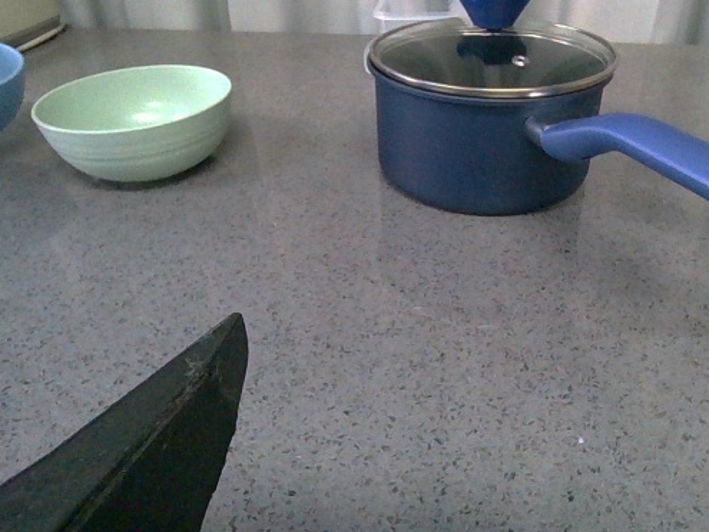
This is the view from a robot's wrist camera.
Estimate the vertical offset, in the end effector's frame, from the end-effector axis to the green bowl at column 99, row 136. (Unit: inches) down 3.1 inches
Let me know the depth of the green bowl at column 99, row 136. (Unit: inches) 14.5 inches
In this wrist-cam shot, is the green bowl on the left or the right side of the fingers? left
